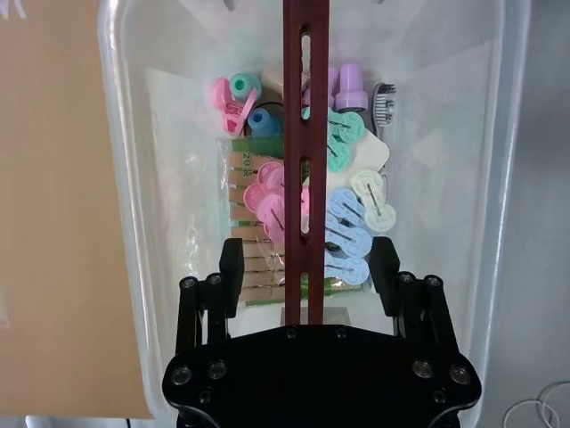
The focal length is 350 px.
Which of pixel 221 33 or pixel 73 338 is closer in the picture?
pixel 221 33

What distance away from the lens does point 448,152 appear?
0.32 m

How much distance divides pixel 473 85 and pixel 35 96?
43.2 centimetres

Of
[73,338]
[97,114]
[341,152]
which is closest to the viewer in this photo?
[341,152]

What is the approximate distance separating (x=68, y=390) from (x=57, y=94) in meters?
0.37

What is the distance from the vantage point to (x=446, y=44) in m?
0.29

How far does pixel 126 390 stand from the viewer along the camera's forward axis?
0.45m

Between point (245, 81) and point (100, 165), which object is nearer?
point (245, 81)

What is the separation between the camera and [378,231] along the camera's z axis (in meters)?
0.29

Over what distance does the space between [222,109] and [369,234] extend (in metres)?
0.17

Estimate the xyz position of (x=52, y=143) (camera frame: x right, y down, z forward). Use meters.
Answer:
(-0.251, -0.077, 0.376)

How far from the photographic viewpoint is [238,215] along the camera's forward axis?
30.4 centimetres

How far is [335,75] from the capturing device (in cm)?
30.0

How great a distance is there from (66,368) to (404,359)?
0.48 meters

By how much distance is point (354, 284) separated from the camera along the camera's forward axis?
0.32 metres

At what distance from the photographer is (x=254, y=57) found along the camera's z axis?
308mm

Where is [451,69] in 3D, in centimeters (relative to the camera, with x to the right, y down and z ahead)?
(14.5, -12.5, 30.0)

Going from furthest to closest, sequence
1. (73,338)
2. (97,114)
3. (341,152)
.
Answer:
(73,338), (97,114), (341,152)

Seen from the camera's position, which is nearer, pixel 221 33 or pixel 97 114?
pixel 221 33

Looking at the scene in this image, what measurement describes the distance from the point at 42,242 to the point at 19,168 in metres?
0.09

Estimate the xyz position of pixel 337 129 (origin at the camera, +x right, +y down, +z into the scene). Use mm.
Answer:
(44, -69, 285)

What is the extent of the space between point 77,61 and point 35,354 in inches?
14.28

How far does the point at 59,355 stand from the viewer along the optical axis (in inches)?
17.39
